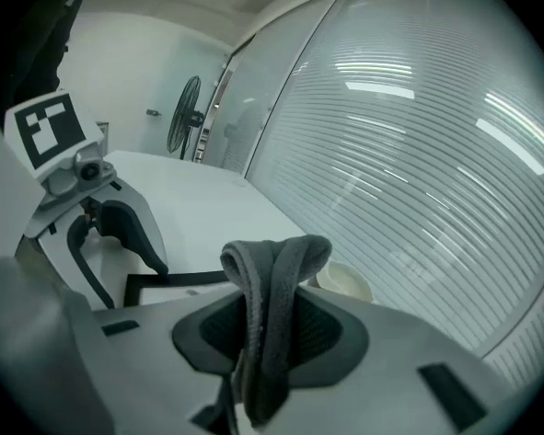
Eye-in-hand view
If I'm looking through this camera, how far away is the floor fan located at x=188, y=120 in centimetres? 101.3 cm
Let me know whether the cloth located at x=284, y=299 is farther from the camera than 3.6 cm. yes
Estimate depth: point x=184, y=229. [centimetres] 21.9 cm
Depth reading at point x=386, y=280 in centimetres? 26.3 cm
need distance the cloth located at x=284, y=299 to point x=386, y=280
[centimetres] 34.5 cm
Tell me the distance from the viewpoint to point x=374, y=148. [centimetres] 28.9 cm
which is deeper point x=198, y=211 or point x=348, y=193 point x=348, y=193
